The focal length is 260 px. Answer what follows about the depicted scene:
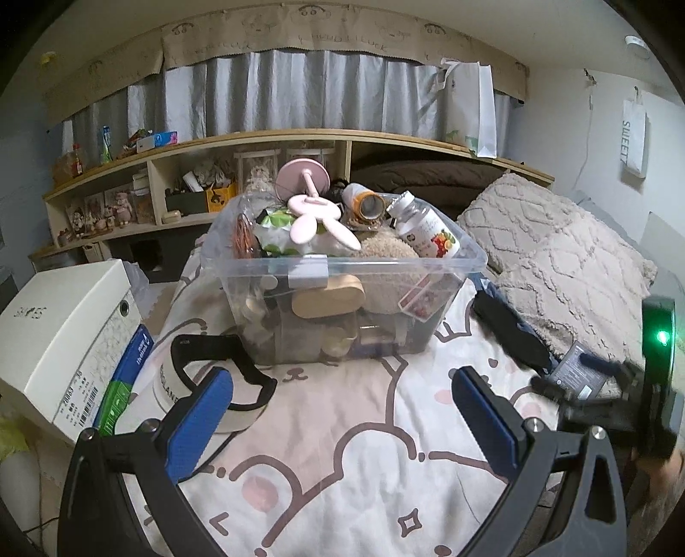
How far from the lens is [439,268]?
0.296 meters

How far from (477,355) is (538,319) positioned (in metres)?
0.177

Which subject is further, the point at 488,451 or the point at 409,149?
the point at 409,149

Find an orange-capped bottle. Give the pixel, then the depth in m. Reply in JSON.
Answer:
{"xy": [364, 203], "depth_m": 0.350}

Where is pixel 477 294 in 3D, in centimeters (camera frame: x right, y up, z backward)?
(30.5, -0.3, -52.8)

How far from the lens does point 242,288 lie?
299 mm

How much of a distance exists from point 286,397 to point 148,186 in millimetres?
896

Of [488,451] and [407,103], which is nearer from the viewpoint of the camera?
[488,451]

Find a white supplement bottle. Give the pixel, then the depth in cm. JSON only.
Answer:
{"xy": [428, 233], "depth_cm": 34.7}

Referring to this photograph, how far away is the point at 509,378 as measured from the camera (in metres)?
0.362

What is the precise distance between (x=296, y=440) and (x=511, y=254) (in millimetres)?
713

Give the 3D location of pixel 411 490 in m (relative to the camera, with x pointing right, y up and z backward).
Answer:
(0.082, -0.225, -0.231)

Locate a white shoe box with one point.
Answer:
[64, 330]

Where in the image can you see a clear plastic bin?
[385,266]

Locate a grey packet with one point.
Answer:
[574, 372]

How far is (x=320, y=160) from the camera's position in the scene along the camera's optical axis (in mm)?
818

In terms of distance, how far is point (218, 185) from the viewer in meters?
0.841

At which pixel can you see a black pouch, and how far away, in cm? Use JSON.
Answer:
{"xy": [509, 330], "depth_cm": 43.2}

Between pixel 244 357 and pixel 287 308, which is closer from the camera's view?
pixel 287 308

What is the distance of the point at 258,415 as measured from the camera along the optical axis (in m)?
0.299

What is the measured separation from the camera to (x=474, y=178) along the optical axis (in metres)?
0.793

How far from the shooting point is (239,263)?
26.1 cm

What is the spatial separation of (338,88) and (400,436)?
119.9 centimetres
